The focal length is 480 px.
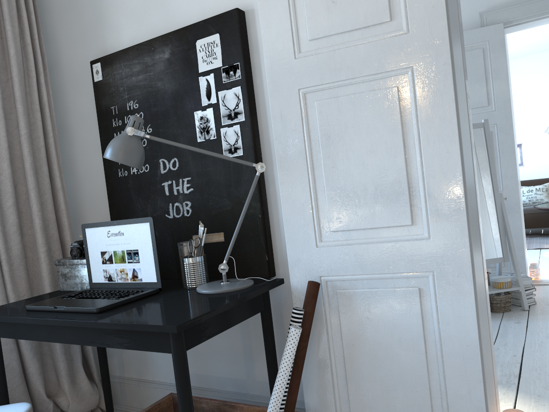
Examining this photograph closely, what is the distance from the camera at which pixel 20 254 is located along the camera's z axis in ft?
7.79

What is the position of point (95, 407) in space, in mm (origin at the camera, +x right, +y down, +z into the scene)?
(-973, 1048, 2579)

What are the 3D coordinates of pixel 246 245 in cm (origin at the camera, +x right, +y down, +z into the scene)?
(-12, 14, 211)

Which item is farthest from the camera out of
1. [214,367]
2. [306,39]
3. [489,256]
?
[489,256]

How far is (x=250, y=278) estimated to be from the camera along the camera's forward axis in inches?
83.3

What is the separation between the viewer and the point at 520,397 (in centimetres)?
228

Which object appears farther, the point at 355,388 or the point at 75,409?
the point at 75,409

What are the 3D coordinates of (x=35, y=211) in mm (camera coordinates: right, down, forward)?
(-1216, -16, 2421)

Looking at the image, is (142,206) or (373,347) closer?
(373,347)

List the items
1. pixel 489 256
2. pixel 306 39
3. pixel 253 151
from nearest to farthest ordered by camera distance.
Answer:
pixel 306 39, pixel 253 151, pixel 489 256

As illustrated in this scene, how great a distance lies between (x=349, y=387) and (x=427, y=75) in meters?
1.18

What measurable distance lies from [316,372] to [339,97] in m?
1.06

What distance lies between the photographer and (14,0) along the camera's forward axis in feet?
8.18

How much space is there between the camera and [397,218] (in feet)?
5.60

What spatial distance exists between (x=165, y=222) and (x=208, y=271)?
1.11ft

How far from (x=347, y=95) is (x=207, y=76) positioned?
2.34ft

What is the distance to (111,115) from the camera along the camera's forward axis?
8.05 feet

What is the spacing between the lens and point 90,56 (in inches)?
101

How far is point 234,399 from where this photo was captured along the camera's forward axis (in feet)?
7.48

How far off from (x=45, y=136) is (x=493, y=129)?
3634 mm

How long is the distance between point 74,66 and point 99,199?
75cm

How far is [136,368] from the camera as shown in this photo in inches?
103

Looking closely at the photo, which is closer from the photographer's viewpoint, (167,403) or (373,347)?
(373,347)
